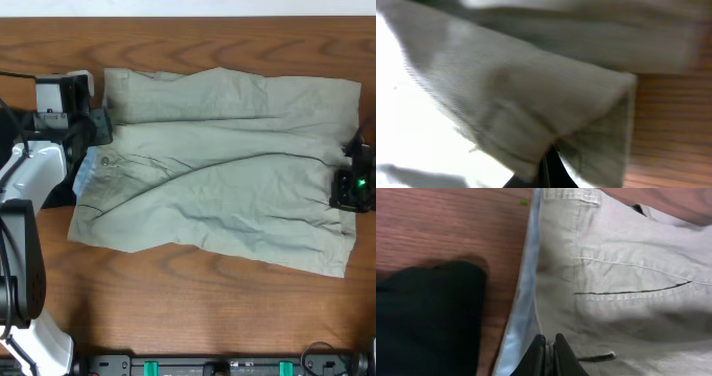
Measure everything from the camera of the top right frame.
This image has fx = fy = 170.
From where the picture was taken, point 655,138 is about 0.076 meters away.
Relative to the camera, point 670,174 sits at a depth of 0.079 meters.
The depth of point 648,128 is 0.076 meters.
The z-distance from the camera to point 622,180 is 0.089 meters.
